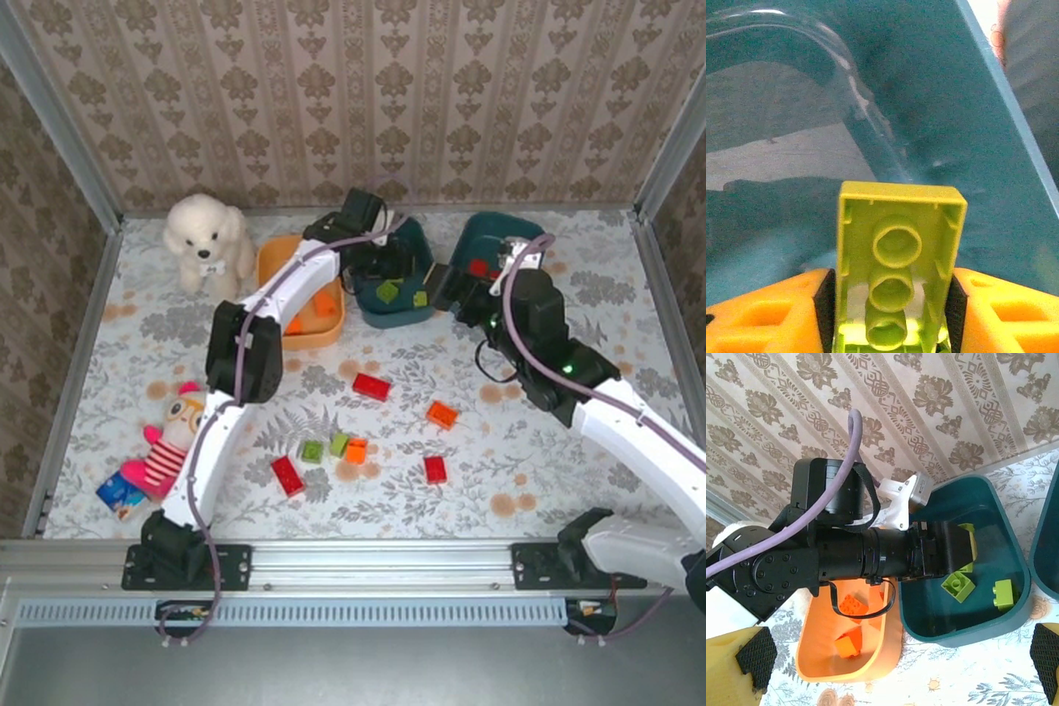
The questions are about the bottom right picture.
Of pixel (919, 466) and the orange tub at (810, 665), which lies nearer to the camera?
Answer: the orange tub at (810, 665)
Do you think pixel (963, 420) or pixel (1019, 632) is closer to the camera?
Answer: pixel (1019, 632)
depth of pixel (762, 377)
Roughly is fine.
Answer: 497 mm
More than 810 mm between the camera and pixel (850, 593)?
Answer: no
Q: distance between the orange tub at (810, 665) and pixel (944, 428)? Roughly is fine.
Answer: 449 mm
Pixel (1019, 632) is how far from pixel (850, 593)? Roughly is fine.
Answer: 303 mm
